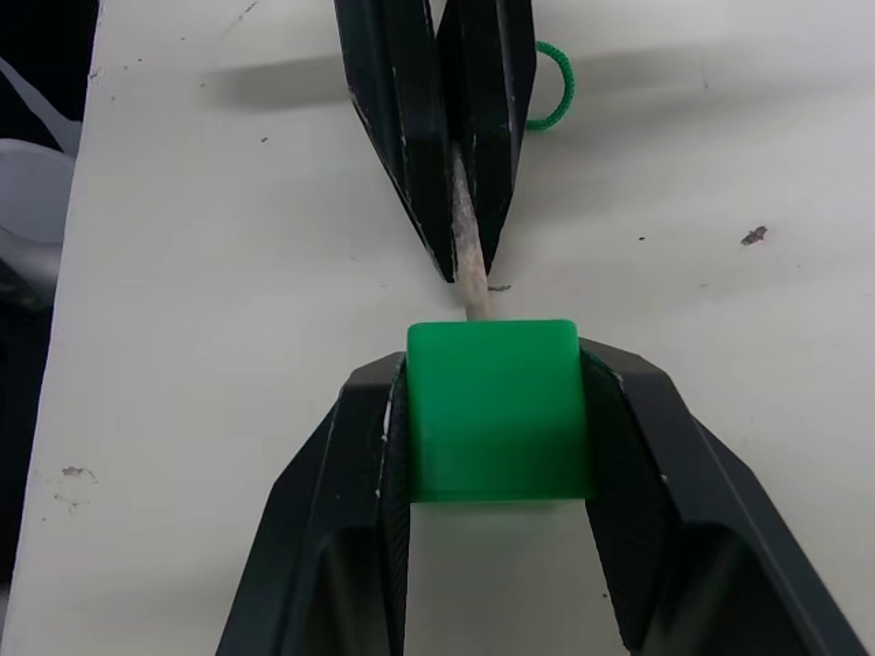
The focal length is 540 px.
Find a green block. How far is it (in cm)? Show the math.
Position in the image: (495, 407)
Edges: (495, 321), (502, 501)
Size in pixels = √((502 - 495)² + (501 - 321)²) = 180 px
Actual size ≈ 2.7 cm
Distance from the camera = focal length · actual size / size in pixels = 540 · 2.7 / 180 = 8.1 cm
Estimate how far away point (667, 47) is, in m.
0.144
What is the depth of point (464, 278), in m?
0.104
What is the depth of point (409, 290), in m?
0.118
